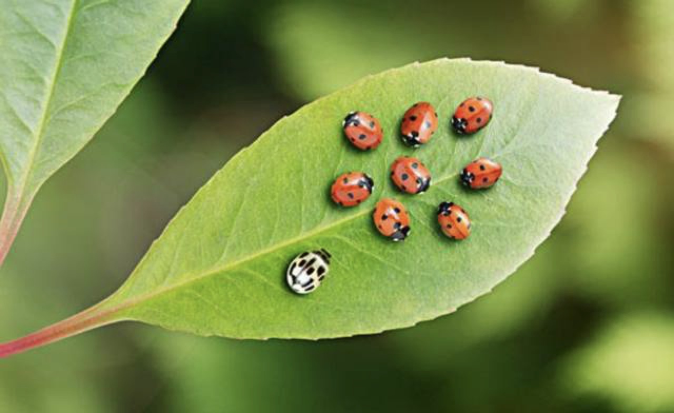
I need the width of the green foliage @ (365,266). Roughly is fine. -> About 4cm.
In this picture, how far from the camera is the orange-red beetle shell @ (418,124)? Roughly is fine. -> About 20cm.
Determine the length of the green foliage @ (365,266). Roughly is fine. -> About 8cm.
